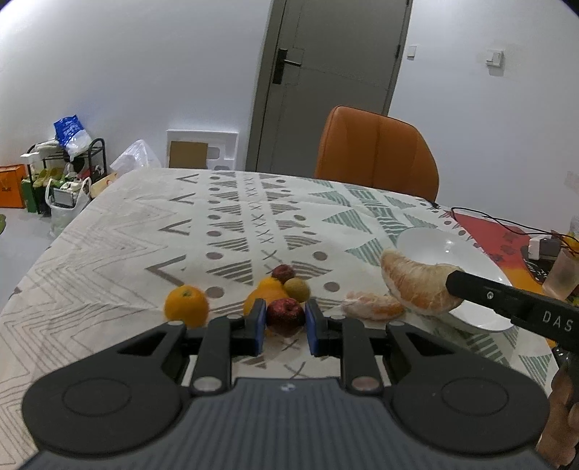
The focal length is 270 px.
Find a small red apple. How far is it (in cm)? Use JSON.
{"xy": [284, 313], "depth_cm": 13.4}
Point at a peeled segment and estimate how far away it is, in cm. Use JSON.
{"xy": [417, 284], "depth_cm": 17.6}
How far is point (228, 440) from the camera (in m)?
0.041
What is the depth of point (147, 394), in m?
0.050
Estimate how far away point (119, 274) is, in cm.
24.4
